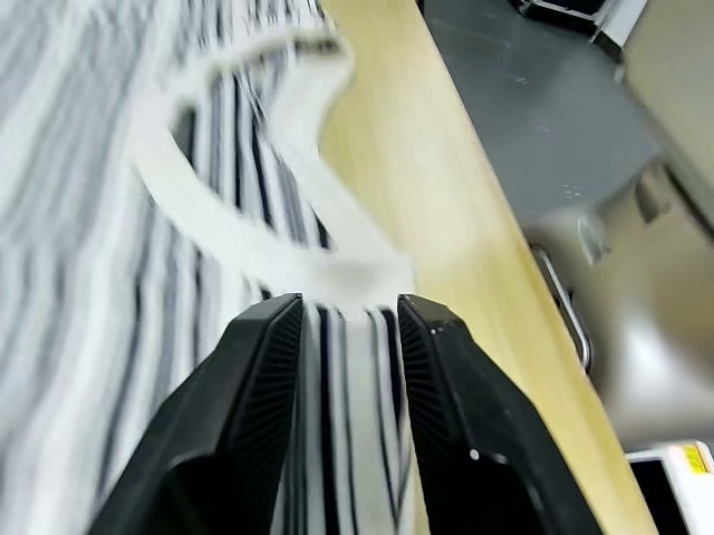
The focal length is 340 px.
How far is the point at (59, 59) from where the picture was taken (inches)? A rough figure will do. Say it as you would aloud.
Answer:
six inches
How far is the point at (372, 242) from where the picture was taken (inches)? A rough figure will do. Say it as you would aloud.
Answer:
six inches
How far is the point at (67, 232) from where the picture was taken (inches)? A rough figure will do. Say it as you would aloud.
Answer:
five inches
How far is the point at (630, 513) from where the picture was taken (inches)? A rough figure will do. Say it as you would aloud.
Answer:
five inches
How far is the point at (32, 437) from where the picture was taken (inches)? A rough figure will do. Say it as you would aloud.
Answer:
three inches
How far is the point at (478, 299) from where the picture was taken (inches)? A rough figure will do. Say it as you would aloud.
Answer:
six inches
